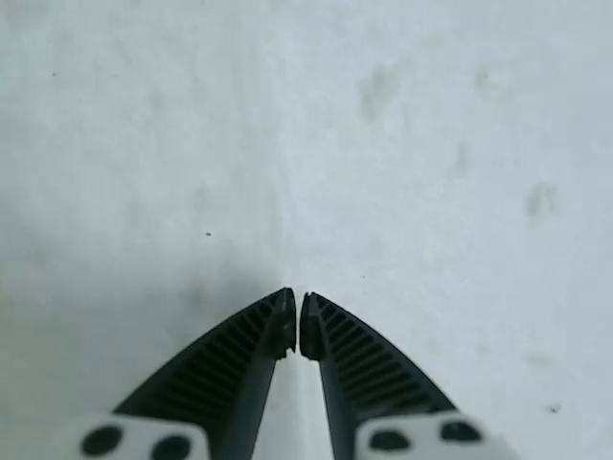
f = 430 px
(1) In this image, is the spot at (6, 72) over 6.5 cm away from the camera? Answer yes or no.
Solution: Yes.
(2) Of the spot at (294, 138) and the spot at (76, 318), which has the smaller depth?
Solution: spot at (76, 318)
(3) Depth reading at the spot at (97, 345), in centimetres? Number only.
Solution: 12.3
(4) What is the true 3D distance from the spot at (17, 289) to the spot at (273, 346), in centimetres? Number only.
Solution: 7.2
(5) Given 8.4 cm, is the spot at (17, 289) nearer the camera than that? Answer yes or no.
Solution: No.
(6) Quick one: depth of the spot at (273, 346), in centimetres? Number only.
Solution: 11.1
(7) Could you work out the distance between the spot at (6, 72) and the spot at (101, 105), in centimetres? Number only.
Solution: 2.6
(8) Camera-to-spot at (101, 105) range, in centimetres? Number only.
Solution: 12.7
